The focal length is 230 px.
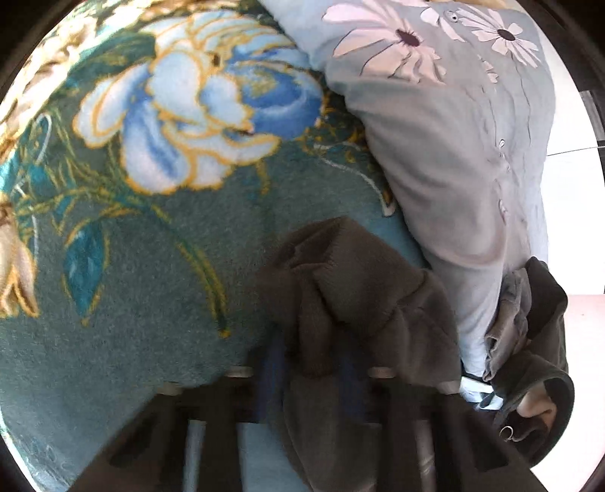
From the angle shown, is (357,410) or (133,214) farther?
(133,214)

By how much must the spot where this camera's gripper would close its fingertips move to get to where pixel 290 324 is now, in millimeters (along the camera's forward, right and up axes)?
(-23, -7, 7)

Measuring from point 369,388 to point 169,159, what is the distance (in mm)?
131

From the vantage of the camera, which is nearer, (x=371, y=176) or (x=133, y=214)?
(x=133, y=214)

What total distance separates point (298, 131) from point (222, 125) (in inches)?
1.77

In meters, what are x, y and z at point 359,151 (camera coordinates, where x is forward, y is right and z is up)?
(0.142, 0.036, 0.077)

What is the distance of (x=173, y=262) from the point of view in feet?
0.31

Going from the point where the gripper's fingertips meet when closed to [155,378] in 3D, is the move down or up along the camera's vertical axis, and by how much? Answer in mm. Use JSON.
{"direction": "down", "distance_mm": 22}

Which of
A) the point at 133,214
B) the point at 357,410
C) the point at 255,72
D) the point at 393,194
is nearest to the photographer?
the point at 357,410

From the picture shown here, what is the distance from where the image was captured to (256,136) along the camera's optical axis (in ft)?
0.37

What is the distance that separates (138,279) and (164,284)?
0.01m

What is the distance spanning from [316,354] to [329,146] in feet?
0.39

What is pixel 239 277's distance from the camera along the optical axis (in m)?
0.11

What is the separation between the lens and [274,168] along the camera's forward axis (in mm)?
116

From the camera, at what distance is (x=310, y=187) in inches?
4.93

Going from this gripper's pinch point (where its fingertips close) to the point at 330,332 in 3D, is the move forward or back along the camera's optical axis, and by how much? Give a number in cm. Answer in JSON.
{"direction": "back", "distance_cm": 2.7}

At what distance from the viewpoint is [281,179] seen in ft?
0.39

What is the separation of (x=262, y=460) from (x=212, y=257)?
127mm

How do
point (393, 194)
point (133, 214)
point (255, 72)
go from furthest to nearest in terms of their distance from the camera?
point (393, 194)
point (255, 72)
point (133, 214)

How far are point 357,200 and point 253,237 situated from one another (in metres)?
0.07

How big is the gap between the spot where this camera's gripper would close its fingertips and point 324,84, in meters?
0.17

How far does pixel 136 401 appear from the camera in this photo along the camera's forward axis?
8.1 centimetres

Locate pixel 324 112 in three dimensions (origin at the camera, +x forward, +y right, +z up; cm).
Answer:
(13.0, 1.2, 10.1)

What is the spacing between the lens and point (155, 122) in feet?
0.28

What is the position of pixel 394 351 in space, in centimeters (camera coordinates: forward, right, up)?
(10.3, 4.3, -4.2)

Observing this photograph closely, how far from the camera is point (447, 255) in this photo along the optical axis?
134mm

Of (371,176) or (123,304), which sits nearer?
(123,304)
